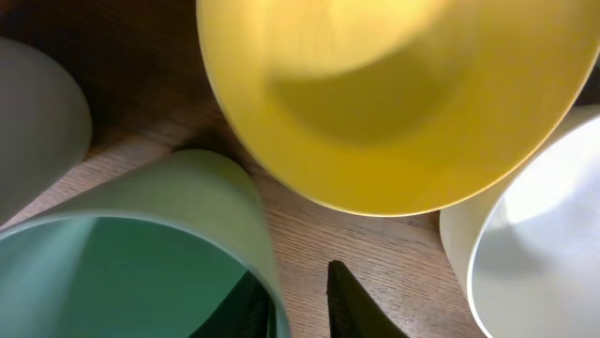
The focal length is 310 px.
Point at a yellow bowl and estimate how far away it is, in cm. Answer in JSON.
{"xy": [392, 99], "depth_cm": 13.8}
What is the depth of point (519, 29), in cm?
10.9
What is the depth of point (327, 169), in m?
0.121
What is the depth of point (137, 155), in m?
0.141
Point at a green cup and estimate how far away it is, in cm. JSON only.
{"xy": [126, 264], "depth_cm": 12.1}
